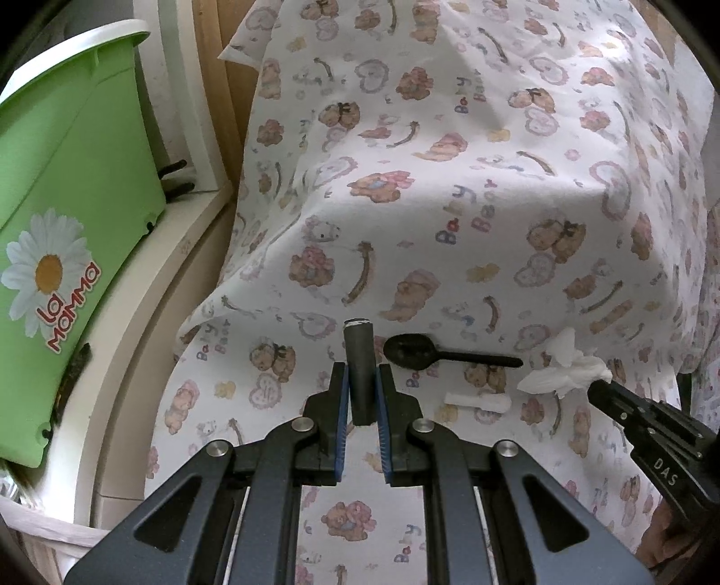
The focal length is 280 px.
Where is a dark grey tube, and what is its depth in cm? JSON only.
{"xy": [358, 360], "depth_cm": 12.0}
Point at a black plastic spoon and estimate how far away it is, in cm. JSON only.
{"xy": [431, 355], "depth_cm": 19.7}
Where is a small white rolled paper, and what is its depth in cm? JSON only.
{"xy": [476, 401], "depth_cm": 18.4}
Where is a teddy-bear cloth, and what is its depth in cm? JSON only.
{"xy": [450, 202], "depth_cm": 11.5}
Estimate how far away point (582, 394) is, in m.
0.179
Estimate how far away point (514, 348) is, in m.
0.193
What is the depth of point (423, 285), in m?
0.150
